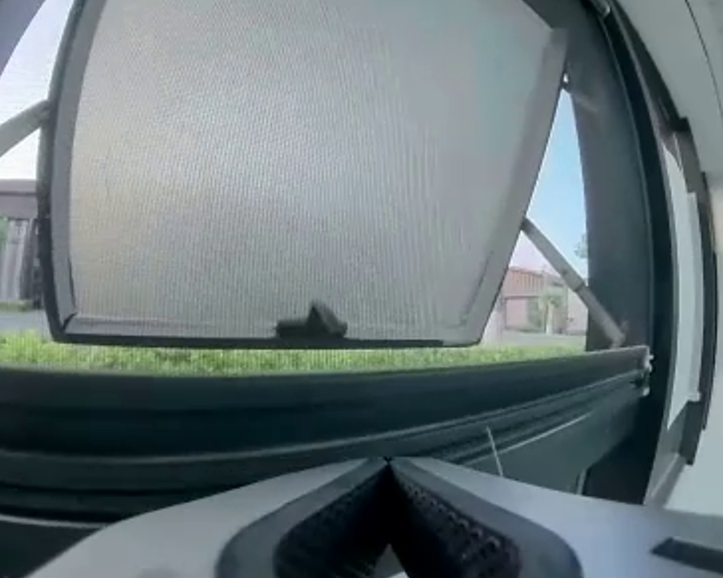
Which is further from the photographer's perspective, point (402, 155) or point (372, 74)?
point (402, 155)

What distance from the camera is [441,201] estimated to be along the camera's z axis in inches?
20.88

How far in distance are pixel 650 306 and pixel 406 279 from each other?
1.372 ft

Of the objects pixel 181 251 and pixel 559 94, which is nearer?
pixel 181 251

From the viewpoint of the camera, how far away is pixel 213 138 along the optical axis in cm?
35.9

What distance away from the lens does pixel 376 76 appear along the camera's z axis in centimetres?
41.3

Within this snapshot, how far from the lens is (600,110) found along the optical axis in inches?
16.87

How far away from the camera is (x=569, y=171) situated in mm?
509

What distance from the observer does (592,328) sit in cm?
44.6

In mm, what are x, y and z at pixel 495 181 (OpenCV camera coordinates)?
(268, -221, 560)

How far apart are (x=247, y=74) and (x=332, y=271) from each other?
0.312 metres

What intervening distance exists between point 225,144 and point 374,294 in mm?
333

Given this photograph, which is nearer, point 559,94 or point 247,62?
point 247,62

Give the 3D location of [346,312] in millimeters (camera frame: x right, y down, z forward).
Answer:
(-26, 41, 520)

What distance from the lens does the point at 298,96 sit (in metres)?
0.383

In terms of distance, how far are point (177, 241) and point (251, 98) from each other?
21.6 centimetres

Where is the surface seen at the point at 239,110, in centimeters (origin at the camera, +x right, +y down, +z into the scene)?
(-16.4, -23.9, 36.0)

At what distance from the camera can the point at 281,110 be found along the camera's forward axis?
15.02 inches

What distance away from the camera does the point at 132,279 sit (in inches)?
14.47

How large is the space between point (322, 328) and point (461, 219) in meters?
0.334

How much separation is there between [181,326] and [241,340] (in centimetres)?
9.3
